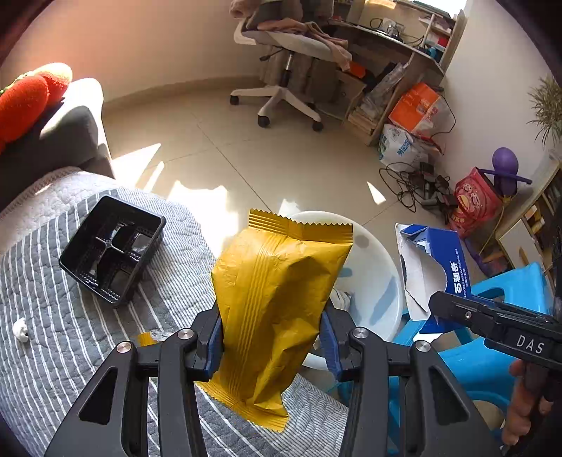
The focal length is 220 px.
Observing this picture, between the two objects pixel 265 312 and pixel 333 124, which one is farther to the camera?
pixel 333 124

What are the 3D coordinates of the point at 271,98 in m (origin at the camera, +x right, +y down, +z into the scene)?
(-0.016, -0.741, 0.999)

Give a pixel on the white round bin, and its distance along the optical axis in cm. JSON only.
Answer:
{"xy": [383, 278], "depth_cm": 24.7}

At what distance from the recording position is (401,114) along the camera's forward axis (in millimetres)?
879

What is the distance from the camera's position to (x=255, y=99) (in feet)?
3.866

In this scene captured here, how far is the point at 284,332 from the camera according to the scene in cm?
9.1

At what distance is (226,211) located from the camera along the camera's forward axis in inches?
25.32

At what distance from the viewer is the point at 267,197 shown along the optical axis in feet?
2.339

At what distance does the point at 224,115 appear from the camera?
99.7cm

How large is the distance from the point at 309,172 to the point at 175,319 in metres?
0.779

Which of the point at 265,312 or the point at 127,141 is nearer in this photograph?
the point at 265,312

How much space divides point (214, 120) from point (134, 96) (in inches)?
24.75

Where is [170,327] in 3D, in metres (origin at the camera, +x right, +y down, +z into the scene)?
(-0.107, 0.093, 0.189)

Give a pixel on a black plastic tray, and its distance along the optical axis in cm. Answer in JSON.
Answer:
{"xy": [112, 249], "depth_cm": 19.1}

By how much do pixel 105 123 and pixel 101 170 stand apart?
86.6 centimetres

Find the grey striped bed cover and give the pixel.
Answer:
[53,316]

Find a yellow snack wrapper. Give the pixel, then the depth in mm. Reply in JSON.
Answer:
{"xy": [276, 299], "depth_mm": 88}

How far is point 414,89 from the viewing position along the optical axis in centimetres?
77.0

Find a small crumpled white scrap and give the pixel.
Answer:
(21, 328)

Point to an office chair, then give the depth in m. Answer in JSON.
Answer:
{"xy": [281, 95], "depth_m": 1.025}

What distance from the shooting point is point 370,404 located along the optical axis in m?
0.042

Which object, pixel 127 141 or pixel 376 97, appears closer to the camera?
pixel 127 141

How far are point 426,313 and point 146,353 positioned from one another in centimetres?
17.4
